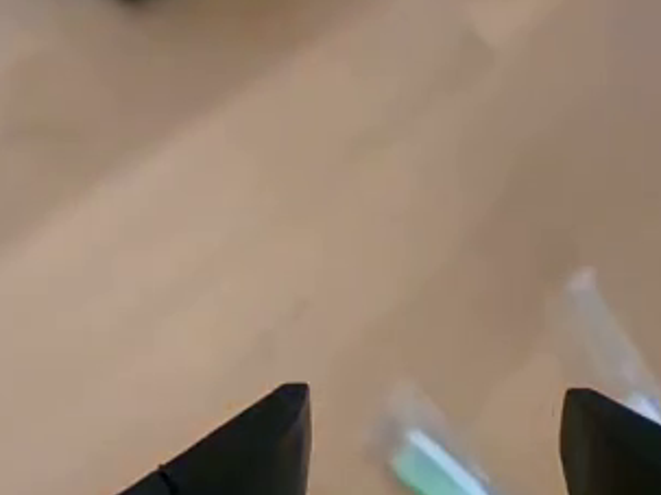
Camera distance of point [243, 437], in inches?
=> 3.3 inches.
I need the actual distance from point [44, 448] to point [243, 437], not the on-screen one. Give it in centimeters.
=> 15.0 centimeters.
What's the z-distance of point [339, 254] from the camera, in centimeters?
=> 24.7 centimeters.
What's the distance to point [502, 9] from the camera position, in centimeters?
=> 29.4 centimeters.
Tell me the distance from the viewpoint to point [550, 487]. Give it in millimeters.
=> 238 millimeters.
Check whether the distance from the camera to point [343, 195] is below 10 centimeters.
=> No.
